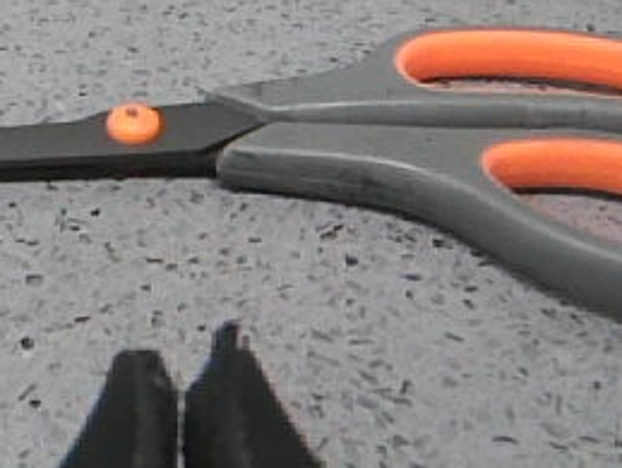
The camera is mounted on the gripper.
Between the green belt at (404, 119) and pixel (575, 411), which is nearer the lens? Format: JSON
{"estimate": null}
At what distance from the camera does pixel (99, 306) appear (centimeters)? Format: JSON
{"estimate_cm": 19}
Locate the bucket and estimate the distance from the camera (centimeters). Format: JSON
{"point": null, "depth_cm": null}
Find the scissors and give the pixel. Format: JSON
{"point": [426, 147]}
